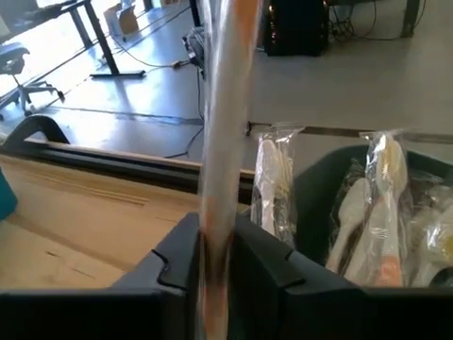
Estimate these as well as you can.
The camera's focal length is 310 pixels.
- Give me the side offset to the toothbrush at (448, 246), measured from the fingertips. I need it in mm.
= right by 100
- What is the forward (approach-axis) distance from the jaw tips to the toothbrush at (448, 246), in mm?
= 13
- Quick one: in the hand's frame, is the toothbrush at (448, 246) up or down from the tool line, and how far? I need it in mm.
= down by 20
